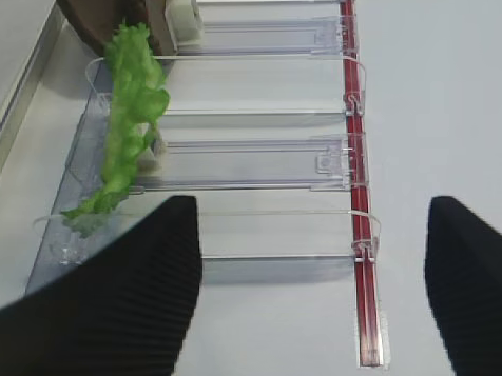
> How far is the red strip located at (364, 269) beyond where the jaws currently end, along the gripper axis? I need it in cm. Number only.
13.3
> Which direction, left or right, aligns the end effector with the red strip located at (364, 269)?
right
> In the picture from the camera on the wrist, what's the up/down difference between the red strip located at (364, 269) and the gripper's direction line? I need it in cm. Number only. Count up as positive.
-11.9
